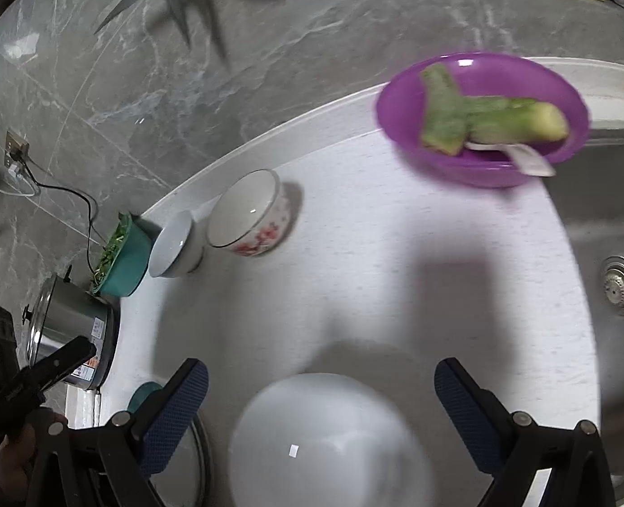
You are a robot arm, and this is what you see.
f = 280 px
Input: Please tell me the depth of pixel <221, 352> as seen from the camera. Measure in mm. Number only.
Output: 301
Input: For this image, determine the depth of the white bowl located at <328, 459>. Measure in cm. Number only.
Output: 18.0
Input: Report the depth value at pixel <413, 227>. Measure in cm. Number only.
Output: 25.4
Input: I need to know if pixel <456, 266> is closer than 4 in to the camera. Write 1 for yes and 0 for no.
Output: 0
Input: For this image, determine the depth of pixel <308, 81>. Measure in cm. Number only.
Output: 33.8
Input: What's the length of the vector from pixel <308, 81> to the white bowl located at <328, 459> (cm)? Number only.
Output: 44.5
